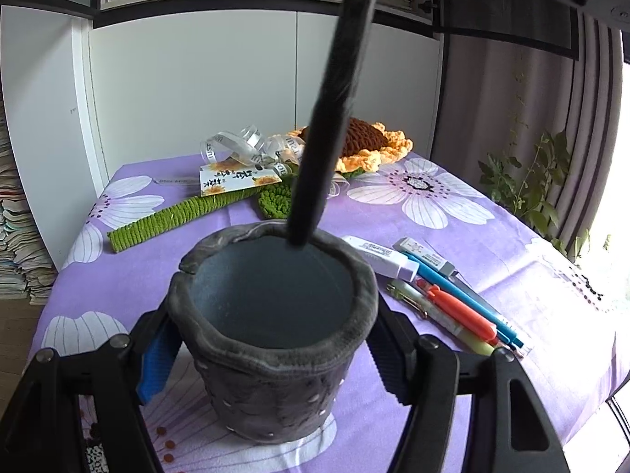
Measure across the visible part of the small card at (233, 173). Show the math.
True span ≈ 10.4 cm
Edge pixels: (199, 180), (282, 165)
Span in pixels = sqrt((282 - 199)^2 + (180 - 165)^2) = 84 px
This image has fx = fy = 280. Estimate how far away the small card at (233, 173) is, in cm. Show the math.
Distance = focal length * true span / span in pixels = 280 * 10.4 / 84 = 34.7 cm
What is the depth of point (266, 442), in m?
0.108
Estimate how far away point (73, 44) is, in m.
0.415
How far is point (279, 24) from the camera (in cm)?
58.9
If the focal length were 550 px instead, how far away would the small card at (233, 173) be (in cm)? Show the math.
Distance = focal length * true span / span in pixels = 550 * 10.4 / 84 = 68.1 cm
